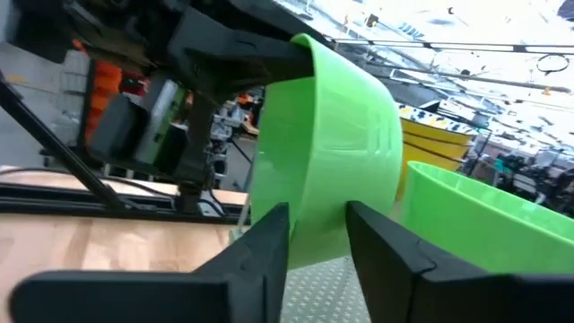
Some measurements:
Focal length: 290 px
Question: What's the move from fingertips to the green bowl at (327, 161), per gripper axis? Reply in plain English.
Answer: The green bowl at (327, 161) is 3 mm right, 20 mm up and 1 mm back.

